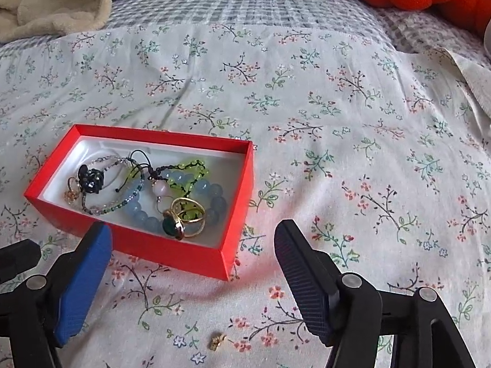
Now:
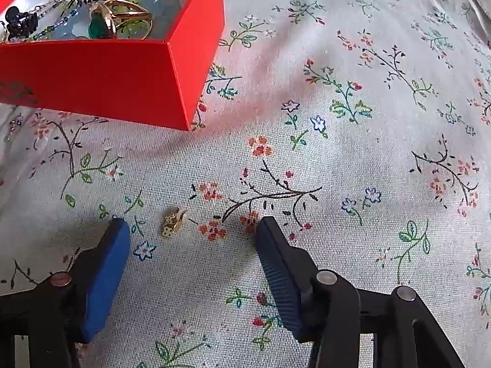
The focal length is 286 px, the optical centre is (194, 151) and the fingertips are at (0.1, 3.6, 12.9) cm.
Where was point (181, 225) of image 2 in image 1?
[222, 343]
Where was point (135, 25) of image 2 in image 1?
[192, 214]
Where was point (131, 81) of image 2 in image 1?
[192, 259]
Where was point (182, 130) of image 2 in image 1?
[224, 281]
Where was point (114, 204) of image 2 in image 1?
[178, 329]
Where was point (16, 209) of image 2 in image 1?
[104, 329]
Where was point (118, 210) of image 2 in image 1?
[180, 333]
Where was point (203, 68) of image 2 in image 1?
[238, 233]
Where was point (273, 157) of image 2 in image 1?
[285, 298]
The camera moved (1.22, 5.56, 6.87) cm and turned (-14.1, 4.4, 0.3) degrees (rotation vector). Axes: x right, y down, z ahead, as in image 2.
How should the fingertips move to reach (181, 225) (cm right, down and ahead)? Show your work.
In image 1: (222, 343)
Lens distortion: too large to triangulate
Depth by eye ≈ 12.0 cm
Right of the camera = (x - centre x) × depth / focal length = (181 - 194) × 12.0 / 286 = -0.5 cm
Down from the camera = (y - centre y) × depth / focal length = (225 - 151) × 12.0 / 286 = 3.1 cm
From the fingertips = (right, down, depth) - fingertips = (-0.5, 3.1, 12.0) - (0.1, 3.6, 12.9) = (-0.6, -0.5, -0.9) cm
If I closed now, would that point be between the fingertips? yes
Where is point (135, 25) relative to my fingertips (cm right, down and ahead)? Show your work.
In image 1: (192, 214)
Lens distortion: too large to triangulate
Depth by eye ≈ 12.5 cm
Right of the camera ≈ -2.8 cm
Down from the camera ≈ -6.1 cm
From the fingertips = (right, down, depth) - fingertips = (-2.8, -6.1, 12.5) - (0.1, 3.6, 12.9) = (-2.9, -9.7, -0.4) cm
If I closed now, would that point be between the fingertips? no
